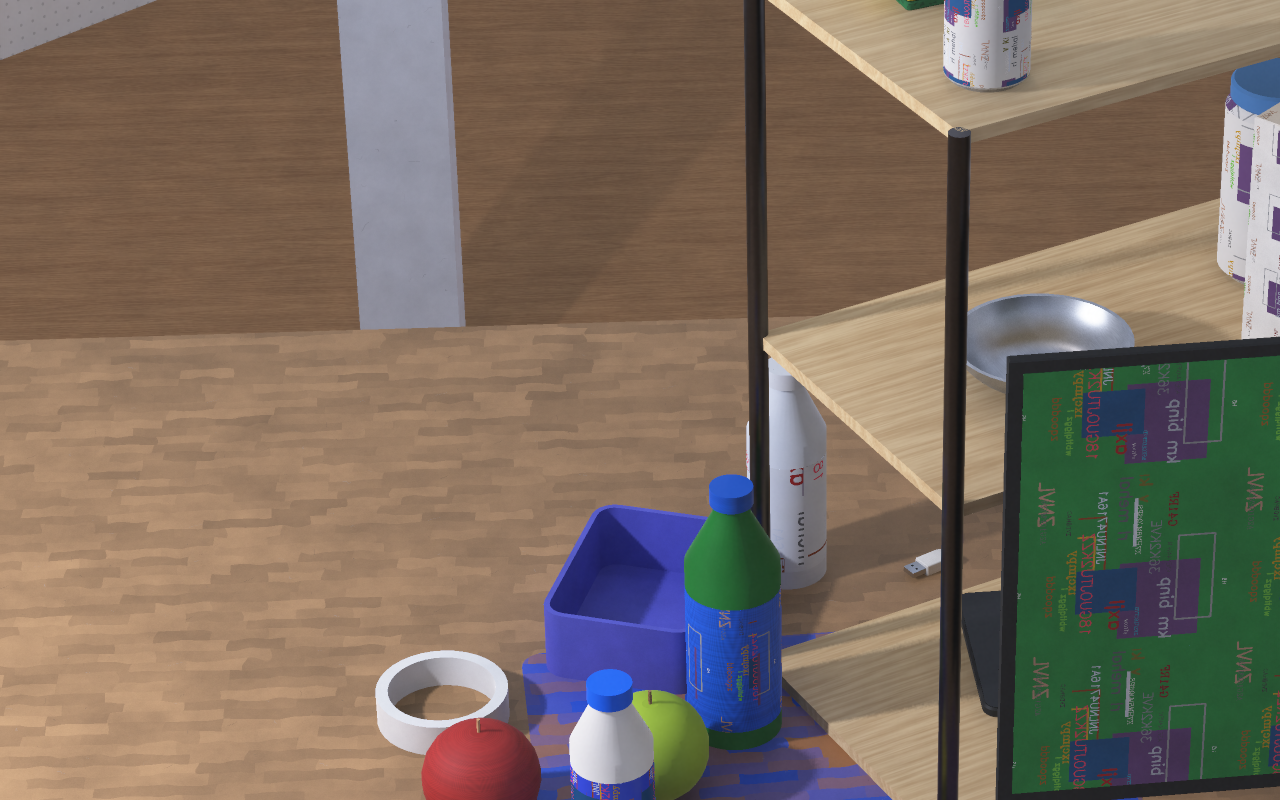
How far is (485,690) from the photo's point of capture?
2864 millimetres

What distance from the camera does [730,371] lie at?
3238 millimetres

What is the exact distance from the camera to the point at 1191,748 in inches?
101.01

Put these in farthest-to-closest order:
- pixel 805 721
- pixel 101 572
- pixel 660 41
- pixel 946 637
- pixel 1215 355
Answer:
pixel 660 41 > pixel 101 572 > pixel 805 721 > pixel 946 637 > pixel 1215 355

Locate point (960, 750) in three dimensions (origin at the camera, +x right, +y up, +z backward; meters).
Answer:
(0.221, -0.241, -2.779)

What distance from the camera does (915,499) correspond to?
307.0 centimetres

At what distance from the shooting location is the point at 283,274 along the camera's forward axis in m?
4.647

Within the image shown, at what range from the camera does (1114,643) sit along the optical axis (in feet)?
8.260

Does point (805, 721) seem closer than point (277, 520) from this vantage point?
Yes

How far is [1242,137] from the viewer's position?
8.931ft

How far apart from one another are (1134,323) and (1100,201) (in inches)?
79.65

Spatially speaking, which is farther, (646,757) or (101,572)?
(101,572)

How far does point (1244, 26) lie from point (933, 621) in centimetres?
57.7

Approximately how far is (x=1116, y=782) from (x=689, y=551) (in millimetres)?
354

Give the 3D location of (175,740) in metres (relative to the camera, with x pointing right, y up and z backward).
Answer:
(-0.325, -0.238, -2.829)

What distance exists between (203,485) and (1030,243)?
1.757m

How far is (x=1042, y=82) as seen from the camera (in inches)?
97.09
